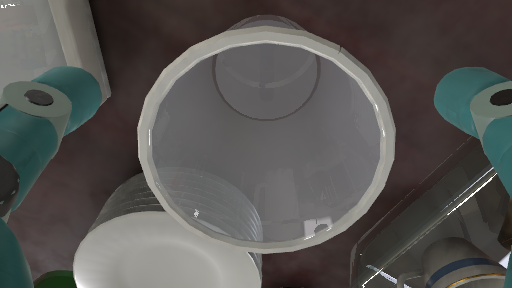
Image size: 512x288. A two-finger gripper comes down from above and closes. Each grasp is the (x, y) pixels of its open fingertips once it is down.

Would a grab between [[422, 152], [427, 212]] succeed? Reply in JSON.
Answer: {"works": false, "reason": "misses"}

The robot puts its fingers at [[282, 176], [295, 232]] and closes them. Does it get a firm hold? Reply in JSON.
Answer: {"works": true}

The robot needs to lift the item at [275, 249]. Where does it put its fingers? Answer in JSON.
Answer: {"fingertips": [[333, 129], [400, 130]]}

